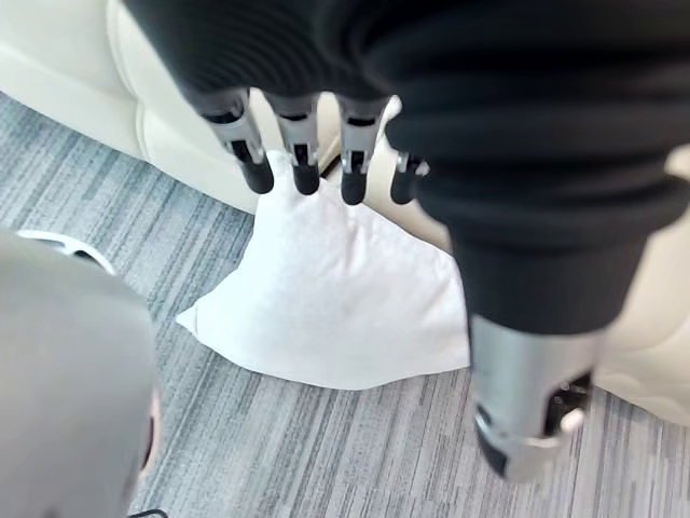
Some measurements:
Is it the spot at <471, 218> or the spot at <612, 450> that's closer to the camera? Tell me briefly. The spot at <471, 218>, by the look of it.
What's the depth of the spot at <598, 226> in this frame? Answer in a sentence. Its depth is about 4.6 cm.
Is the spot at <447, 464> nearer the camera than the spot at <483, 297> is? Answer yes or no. No.
